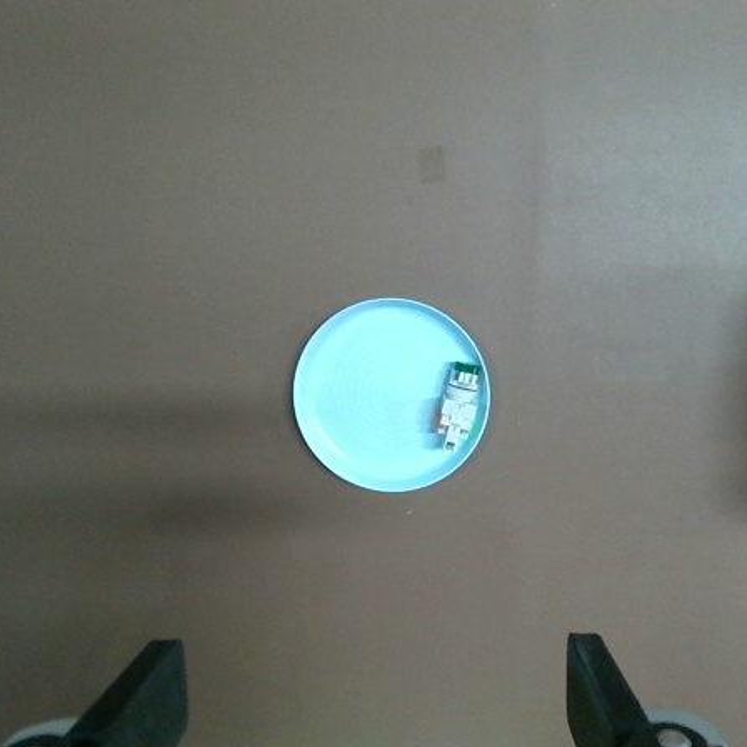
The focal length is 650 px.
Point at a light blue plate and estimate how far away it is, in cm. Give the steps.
Pixel: (364, 402)
Edges: (292, 396), (491, 396)
Size in pixels = 491 − 292 = 199 px
Physical size ≈ 18.9 cm
Distance from the camera = focal length × physical size / size in pixels = 650 × 18.9 / 199 = 61.7 cm
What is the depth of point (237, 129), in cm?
58.4
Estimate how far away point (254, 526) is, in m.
0.655
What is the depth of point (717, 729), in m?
0.680
